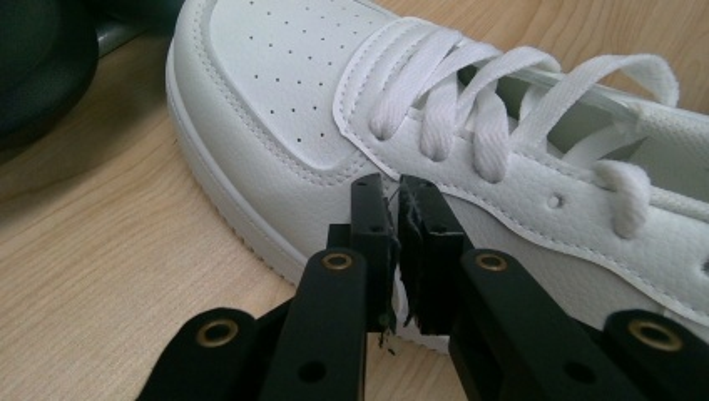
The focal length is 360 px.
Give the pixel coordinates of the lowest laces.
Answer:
[490,132]

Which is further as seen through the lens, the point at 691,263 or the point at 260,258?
the point at 260,258

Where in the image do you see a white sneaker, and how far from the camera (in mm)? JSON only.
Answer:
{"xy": [467, 107], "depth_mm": 103}

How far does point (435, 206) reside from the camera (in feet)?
0.263

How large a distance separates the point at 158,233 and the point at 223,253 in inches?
1.04

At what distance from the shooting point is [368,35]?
118 millimetres

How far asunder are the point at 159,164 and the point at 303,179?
3.11 inches

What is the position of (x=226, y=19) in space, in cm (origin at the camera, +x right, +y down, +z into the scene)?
(-4.4, -6.3, 12.4)

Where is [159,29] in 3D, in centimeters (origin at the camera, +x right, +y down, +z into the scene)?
(-9.6, -8.5, 17.8)

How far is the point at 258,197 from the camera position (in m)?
0.121

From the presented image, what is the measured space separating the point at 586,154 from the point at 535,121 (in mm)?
16

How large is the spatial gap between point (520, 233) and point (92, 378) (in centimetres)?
14.4

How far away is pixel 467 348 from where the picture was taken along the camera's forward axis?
71mm

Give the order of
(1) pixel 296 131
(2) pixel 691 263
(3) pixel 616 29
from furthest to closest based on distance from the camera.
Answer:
(3) pixel 616 29 → (1) pixel 296 131 → (2) pixel 691 263

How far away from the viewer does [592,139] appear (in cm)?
9.8

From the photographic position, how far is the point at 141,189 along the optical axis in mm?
148

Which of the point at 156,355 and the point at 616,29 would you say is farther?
the point at 616,29

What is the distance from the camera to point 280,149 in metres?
0.113

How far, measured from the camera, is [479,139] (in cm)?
9.6
